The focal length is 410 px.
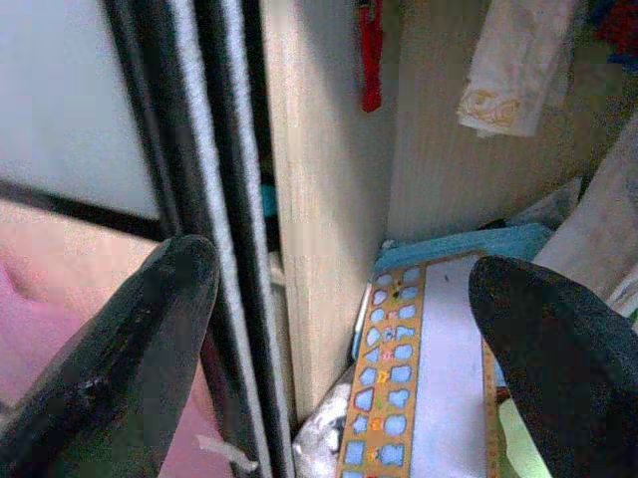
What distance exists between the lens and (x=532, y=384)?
77 mm

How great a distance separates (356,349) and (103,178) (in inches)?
18.60

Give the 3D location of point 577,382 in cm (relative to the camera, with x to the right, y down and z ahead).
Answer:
(4.0, 2.3, 6.4)

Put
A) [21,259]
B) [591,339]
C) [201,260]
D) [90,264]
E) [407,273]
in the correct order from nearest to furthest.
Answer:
1. [591,339]
2. [201,260]
3. [90,264]
4. [21,259]
5. [407,273]

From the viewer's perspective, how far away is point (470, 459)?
17.49 inches

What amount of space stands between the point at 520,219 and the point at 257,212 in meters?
0.514

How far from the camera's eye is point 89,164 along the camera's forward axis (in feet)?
0.951

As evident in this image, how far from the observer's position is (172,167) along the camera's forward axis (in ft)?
0.836

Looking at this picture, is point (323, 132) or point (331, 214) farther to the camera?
point (331, 214)

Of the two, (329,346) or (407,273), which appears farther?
(407,273)

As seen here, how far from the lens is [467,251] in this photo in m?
0.646

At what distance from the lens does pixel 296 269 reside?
0.446 m

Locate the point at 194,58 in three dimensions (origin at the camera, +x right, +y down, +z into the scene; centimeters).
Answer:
(-7.1, -10.0, 22.5)

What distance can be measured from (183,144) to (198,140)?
0.033ft

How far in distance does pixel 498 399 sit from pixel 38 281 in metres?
0.519

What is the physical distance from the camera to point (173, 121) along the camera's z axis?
0.239 m

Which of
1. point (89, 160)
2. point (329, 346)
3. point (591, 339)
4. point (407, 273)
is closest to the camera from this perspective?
point (591, 339)

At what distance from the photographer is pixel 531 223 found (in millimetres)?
641

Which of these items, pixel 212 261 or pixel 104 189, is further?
pixel 104 189

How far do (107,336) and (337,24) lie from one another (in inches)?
15.45

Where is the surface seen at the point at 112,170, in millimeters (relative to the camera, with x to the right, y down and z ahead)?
(-146, -47, 281)

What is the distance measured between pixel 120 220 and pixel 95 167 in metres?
0.042

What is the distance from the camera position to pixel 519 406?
0.083m
